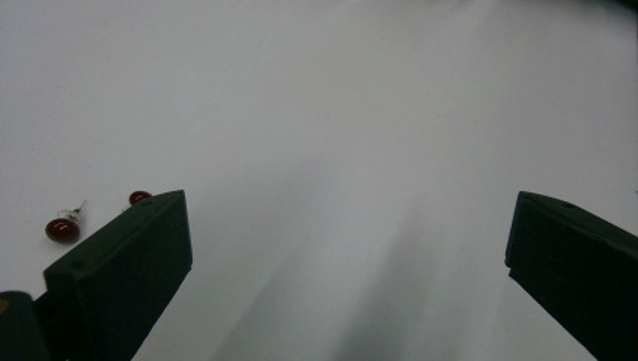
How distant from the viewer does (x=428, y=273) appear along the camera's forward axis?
143 millimetres

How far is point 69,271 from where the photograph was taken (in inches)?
2.11

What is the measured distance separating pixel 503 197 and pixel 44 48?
0.290 meters

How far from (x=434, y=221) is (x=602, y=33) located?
29.2cm

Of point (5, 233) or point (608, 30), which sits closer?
point (5, 233)

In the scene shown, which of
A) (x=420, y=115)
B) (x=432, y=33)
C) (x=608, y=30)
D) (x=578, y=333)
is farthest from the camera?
(x=608, y=30)

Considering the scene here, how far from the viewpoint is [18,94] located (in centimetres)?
18.1

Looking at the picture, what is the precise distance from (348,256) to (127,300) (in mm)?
96

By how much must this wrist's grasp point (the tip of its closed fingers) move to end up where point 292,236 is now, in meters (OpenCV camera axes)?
(-0.021, 0.018, 0.034)

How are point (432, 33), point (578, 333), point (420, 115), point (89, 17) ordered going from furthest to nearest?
point (432, 33) → point (89, 17) → point (420, 115) → point (578, 333)

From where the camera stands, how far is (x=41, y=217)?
14.0 centimetres

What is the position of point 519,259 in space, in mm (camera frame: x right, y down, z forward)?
(53, 21, 85)

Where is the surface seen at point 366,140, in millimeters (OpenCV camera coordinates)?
(27, -23, 187)

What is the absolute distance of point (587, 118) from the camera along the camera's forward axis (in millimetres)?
222

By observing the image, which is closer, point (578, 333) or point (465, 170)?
point (578, 333)

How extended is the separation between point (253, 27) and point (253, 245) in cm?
17.8

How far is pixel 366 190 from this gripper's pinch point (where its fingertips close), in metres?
0.055

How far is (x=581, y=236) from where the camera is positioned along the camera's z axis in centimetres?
6.8

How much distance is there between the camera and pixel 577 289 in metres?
0.069

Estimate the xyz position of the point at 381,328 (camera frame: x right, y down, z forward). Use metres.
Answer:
(0.024, 0.058, 0.127)

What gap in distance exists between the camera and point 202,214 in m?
0.149

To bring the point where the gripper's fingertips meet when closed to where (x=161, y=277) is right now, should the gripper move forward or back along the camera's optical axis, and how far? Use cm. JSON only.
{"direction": "back", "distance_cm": 3.9}

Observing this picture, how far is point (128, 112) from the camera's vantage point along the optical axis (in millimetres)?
181

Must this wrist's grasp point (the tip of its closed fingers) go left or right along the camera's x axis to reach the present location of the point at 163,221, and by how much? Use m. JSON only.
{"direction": "left", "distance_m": 0.046}

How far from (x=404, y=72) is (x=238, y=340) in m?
0.197

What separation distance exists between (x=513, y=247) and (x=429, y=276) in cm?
6.1
